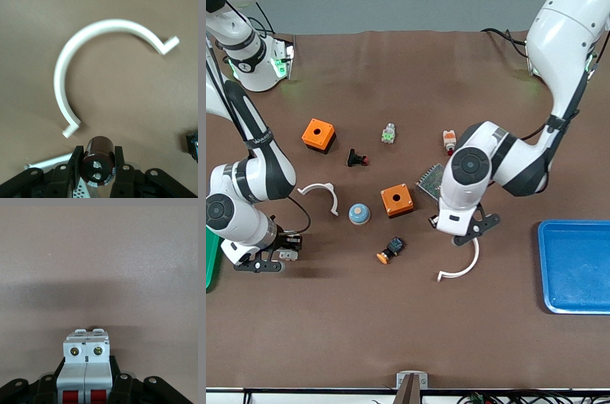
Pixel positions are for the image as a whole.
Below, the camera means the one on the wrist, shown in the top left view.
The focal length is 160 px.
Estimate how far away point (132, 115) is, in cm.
23.8
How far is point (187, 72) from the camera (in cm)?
22.7
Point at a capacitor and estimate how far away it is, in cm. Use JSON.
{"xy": [97, 160], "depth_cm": 13.3}
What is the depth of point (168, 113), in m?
0.238
